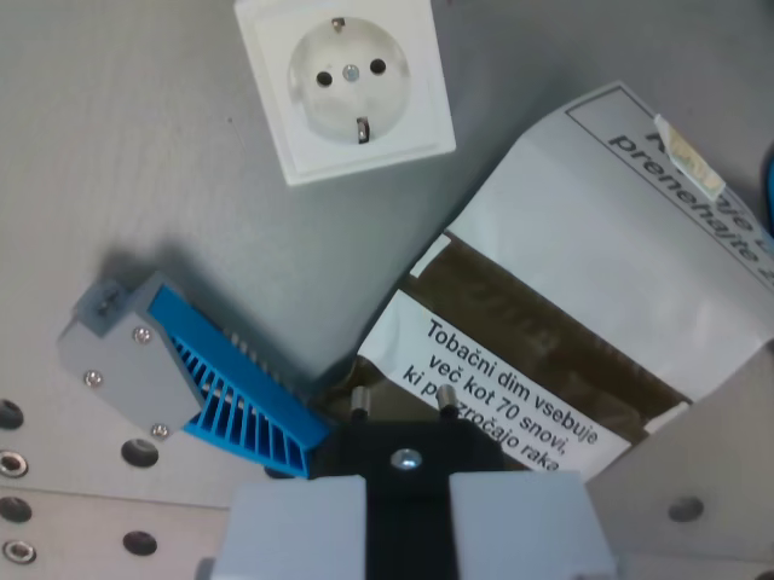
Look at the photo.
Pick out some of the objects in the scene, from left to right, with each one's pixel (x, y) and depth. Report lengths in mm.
blue gray plastic part: [246, 413], 322 mm
white power socket: [345, 86], 256 mm

